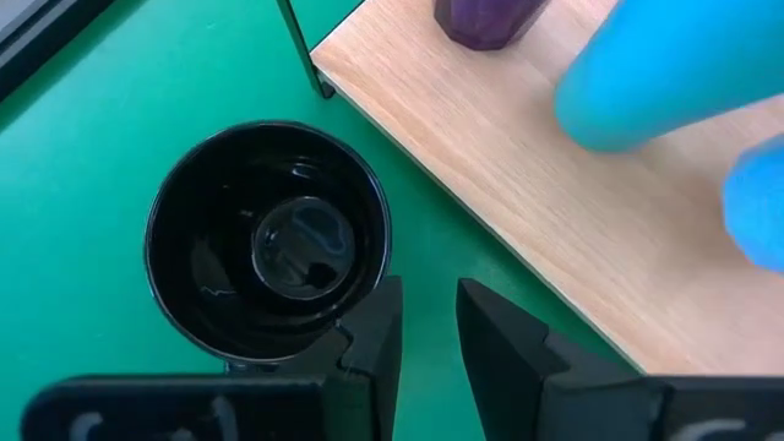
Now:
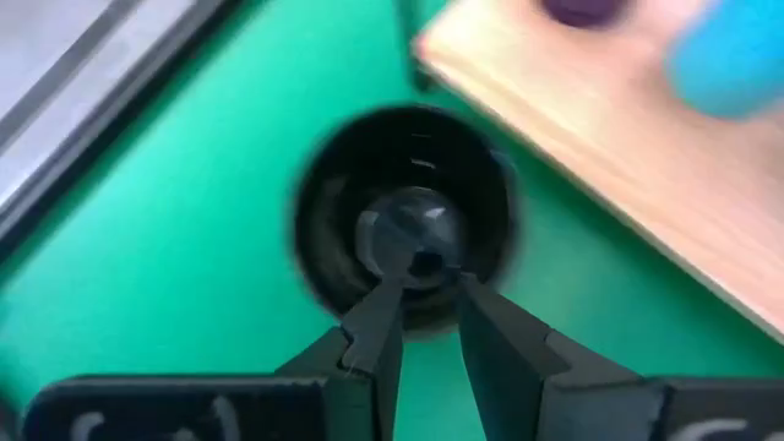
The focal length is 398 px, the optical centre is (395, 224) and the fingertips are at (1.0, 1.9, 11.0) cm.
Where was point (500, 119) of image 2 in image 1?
[395, 139]
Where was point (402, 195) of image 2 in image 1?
[296, 204]
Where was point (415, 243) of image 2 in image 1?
[310, 254]
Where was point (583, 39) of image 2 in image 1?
[478, 64]
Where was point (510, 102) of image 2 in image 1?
[407, 123]
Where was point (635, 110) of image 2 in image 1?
[522, 140]
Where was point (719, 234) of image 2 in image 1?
[586, 263]
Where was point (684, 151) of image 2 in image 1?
[563, 182]
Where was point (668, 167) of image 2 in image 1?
[548, 197]
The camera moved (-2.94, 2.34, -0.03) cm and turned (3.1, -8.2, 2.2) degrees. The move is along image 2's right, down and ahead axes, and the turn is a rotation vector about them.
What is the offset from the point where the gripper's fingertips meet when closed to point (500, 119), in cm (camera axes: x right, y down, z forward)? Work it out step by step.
Same point in image 1: (395, 139)
Lens distortion: small
With the camera's turn undone = (395, 139) rotated by (-3.1, 8.2, -2.2) degrees = (449, 160)
Disparity in x = 449 - 500 = -51 px
Pixels from centre = 449 - 395 = 54 px
Depth = (focal length * move right - pixels from centre * move ahead) / disparity = (398 * (-2.94) - 54 * (-0.03)) / (-51) = (-1170.12 - (-1.62)) / (-51) = -1168.5 / (-51) = 22.9 cm
Right of the camera = (x - centre x) * depth / focal length = (500 - 395) * 22.9 / 398 = 6.0 cm
Down from the camera = (y - centre y) * depth / focal length = (119 - 224) * 22.9 / 398 = -6.0 cm
From the fingertips = (right, down, depth) - fingertips = (6.0, -6.0, 22.9) - (1.0, 1.9, 11.0) = (5.0, -7.9, 11.9) cm
Would closing now pinch that exact spot? no
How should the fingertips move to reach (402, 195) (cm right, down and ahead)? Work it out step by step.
Same point in image 1: (296, 204)
Lens distortion: small
With the camera's turn undone = (296, 204) rotated by (-3.1, 8.2, -2.2) degrees = (355, 228)
Disparity in x = 355 - 402 = -47 px
Pixels from centre = 355 - 395 = -40 px
Depth = (focal length * move right - pixels from centre * move ahead) / disparity = (398 * (-2.94) - (-40) * (-0.03)) / (-47) = (-1170.12 - 1.2) / (-47) = -1171.32 / (-47) = 24.9 cm
Right of the camera = (x - centre x) * depth / focal length = (402 - 395) * 24.9 / 398 = 0.4 cm
Down from the camera = (y - centre y) * depth / focal length = (195 - 224) * 24.9 / 398 = -1.8 cm
From the fingertips = (right, down, depth) - fingertips = (0.4, -1.8, 24.9) - (1.0, 1.9, 11.0) = (-0.6, -3.7, 13.9) cm
Would closing now pinch that exact spot? no
